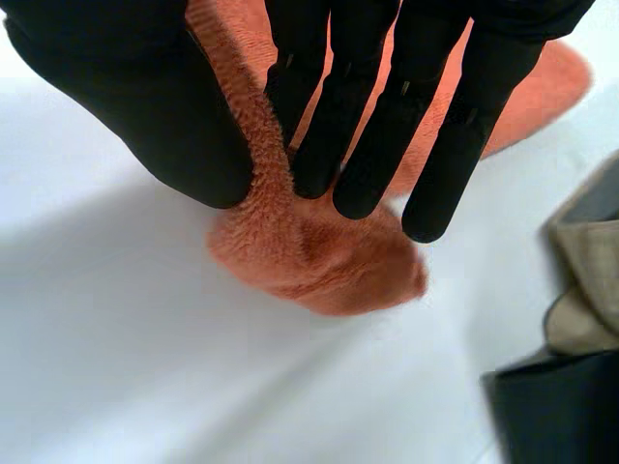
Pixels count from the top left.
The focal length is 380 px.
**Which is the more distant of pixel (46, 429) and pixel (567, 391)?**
pixel (567, 391)

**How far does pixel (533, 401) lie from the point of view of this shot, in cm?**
18

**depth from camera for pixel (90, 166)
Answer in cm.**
16

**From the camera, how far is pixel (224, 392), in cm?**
17

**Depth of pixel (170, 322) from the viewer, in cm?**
16

